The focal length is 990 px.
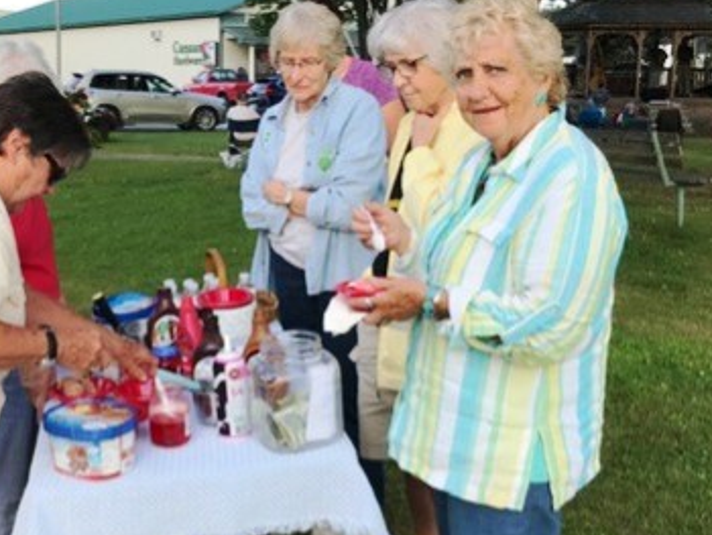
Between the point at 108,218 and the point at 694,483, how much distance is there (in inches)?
301

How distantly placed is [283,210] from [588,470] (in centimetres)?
160

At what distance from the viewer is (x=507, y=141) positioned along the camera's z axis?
6.84 feet

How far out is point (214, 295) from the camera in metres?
2.59

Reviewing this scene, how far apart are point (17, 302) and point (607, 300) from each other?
4.07 ft

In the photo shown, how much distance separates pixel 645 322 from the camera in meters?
7.13

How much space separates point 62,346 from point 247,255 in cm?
654

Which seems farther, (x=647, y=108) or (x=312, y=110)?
(x=647, y=108)

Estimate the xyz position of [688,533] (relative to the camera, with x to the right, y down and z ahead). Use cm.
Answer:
(132, 106, 402)

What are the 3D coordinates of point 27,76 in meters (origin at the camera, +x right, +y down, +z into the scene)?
(-0.69, -0.40, 2.06)

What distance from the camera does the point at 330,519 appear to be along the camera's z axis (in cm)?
230

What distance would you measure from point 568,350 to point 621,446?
3.11m

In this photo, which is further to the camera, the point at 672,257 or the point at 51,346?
the point at 672,257

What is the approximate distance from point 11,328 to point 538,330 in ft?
3.51

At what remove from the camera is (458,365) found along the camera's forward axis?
208 centimetres

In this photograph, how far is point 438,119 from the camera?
9.66ft

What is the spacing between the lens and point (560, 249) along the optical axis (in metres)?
1.94

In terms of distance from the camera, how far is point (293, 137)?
3.40 meters

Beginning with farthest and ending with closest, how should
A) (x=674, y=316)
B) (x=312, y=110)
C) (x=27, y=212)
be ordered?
(x=674, y=316) > (x=312, y=110) > (x=27, y=212)

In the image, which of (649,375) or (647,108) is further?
(647,108)

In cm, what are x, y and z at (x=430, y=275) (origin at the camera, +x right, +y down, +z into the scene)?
(16, 2, 218)

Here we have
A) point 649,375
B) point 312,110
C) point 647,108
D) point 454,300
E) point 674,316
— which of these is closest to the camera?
point 454,300

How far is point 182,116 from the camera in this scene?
25.2m
